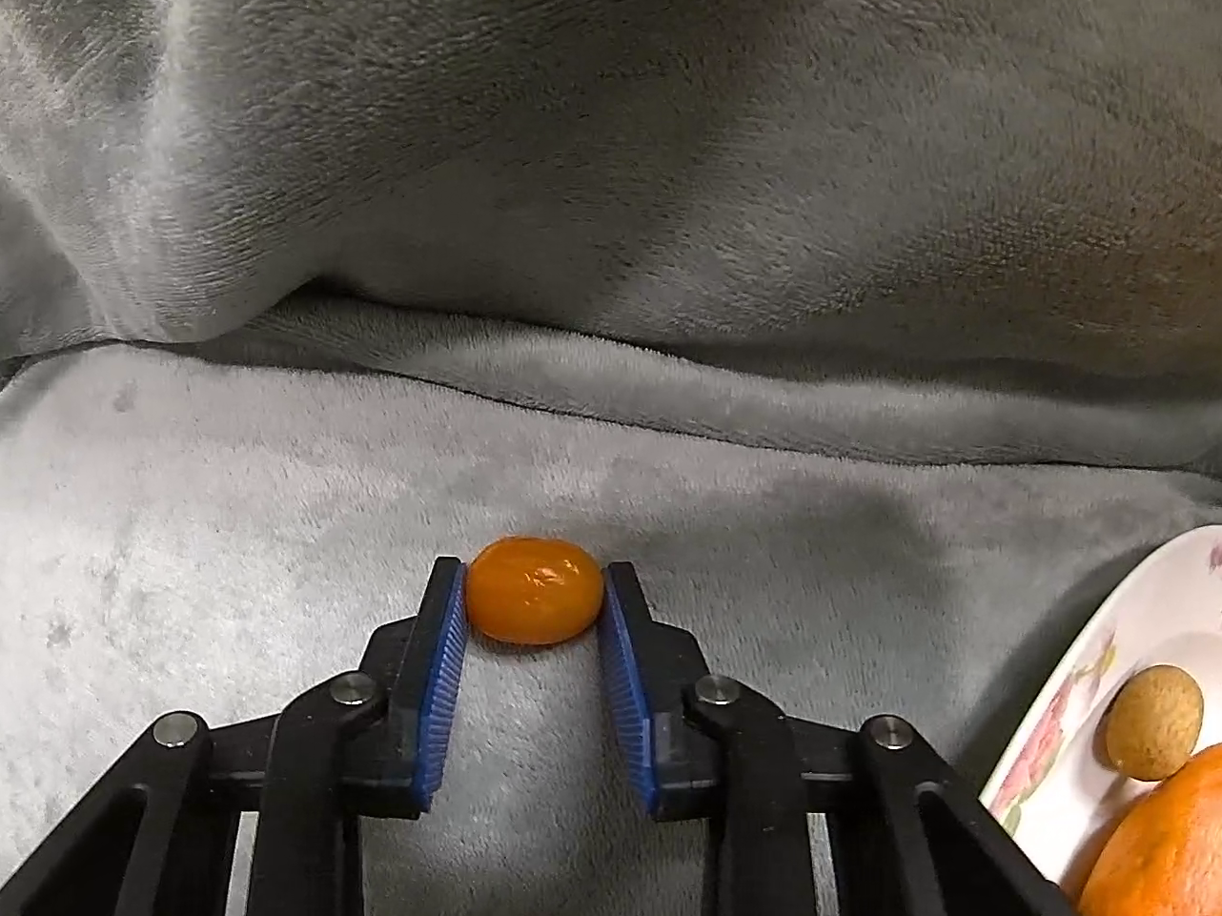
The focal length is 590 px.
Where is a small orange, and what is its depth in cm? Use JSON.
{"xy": [530, 591], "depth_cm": 10.5}
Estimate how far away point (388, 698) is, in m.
0.077
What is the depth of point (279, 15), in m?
0.055
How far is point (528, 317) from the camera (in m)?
0.141
